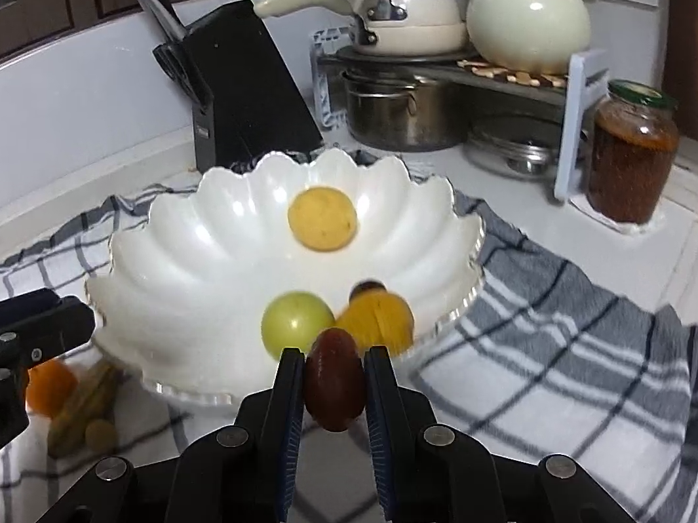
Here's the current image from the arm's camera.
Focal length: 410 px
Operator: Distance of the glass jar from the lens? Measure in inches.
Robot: about 12.0 in
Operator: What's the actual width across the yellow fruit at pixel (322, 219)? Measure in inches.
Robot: about 2.3 in
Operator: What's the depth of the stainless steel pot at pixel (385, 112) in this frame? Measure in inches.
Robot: about 20.6 in
